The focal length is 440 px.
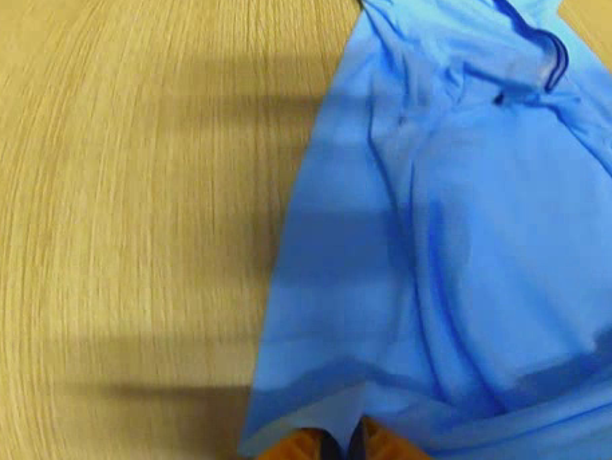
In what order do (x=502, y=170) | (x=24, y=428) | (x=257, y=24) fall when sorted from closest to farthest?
(x=24, y=428) → (x=502, y=170) → (x=257, y=24)

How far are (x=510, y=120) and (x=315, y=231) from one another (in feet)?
0.44

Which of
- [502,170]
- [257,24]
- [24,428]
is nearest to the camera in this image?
[24,428]

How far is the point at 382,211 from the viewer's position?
0.19 m

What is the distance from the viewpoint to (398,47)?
229mm

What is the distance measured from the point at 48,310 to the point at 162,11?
0.776 feet

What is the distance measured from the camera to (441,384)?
159mm

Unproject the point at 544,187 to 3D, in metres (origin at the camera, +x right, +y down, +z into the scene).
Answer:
(0.125, -0.027, 0.200)

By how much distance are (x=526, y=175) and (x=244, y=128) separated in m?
0.15

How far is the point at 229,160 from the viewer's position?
20.6 cm

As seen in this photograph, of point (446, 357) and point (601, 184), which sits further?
point (601, 184)

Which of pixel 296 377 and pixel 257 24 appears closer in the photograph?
pixel 296 377

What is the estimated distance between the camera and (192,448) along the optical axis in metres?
0.15

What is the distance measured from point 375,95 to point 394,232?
0.292 feet

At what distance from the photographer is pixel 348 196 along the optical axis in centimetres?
19.6

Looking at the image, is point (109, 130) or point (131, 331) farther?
point (109, 130)

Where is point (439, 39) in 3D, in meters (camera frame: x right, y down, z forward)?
(0.079, -0.132, 0.228)

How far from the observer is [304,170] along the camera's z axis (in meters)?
0.20

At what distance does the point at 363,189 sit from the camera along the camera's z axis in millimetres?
197

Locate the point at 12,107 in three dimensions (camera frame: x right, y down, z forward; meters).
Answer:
(-0.196, -0.092, 0.224)

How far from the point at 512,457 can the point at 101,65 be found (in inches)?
13.07

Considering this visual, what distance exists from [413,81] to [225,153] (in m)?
0.11

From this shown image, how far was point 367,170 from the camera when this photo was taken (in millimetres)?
201
